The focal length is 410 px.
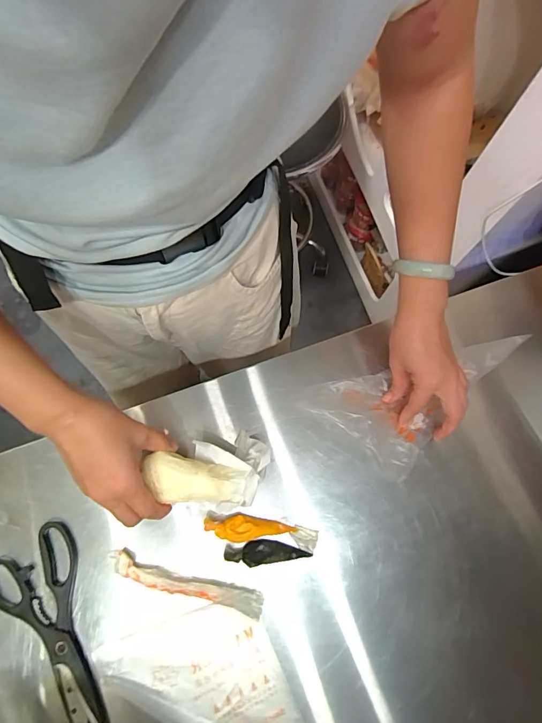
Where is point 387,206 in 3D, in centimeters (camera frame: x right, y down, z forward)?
(29.9, -39.8, 104.4)

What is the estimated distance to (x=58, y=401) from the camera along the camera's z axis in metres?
0.329

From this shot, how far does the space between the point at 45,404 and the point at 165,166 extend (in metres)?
0.211

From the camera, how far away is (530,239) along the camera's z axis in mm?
828

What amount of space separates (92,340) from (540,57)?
689mm

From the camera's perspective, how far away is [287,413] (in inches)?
18.72

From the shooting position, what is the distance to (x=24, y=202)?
22.0cm

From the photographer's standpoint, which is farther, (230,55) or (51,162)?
(51,162)

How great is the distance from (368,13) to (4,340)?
31.5cm

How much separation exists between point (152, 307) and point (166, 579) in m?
0.275

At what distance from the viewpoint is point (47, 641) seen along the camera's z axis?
1.318 ft

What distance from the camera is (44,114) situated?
183 millimetres

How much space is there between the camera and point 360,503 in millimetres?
456

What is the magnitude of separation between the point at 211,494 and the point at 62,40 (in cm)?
34.7

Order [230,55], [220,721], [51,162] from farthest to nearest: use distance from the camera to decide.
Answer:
[220,721] > [51,162] > [230,55]

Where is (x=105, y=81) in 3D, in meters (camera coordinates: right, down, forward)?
(-0.066, -0.112, 0.163)

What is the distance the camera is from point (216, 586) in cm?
41.3

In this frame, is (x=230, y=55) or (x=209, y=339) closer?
(x=230, y=55)

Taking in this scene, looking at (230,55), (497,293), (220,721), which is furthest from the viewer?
(497,293)

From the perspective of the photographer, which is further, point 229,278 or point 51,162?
point 229,278

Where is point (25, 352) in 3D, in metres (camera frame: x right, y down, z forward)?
(-0.194, -0.007, 0.321)

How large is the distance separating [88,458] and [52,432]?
0.116 feet

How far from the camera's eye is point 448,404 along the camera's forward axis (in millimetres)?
430
